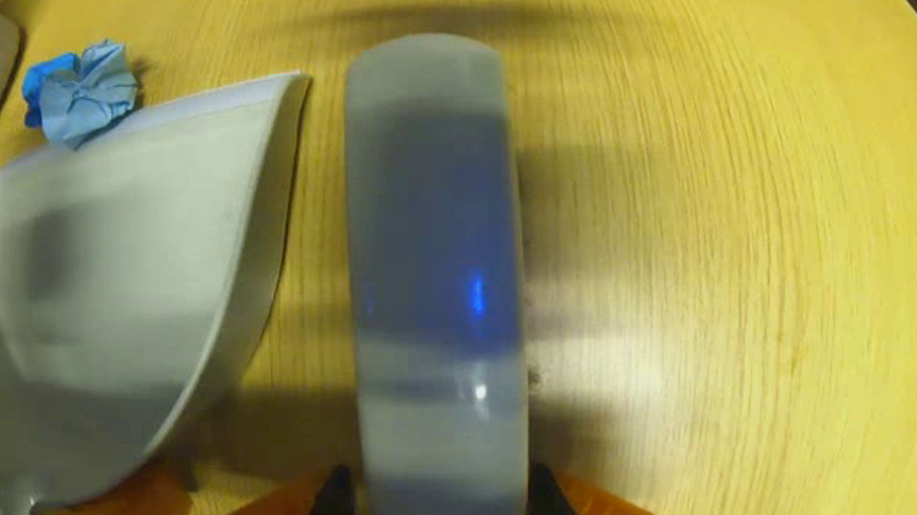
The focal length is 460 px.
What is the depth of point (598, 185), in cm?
13.2
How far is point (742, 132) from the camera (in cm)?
12.5
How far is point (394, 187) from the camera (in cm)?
10.4
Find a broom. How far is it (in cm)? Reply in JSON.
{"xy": [433, 353], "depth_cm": 10.3}
